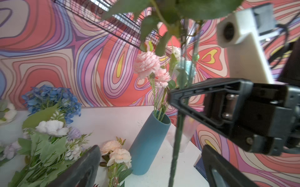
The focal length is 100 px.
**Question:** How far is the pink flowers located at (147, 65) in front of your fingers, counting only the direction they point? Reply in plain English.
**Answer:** The approach-axis offset between the TCP and the pink flowers located at (147, 65) is 0.195 m.

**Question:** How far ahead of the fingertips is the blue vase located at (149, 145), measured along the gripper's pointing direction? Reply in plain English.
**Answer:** The along-axis distance from the fingertips to the blue vase located at (149, 145) works out to 0.162 m.

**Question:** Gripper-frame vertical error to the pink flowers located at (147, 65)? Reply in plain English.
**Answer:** In the eye-in-hand camera, the up/down gap between the gripper's aim and the pink flowers located at (147, 65) is 0.028 m up.

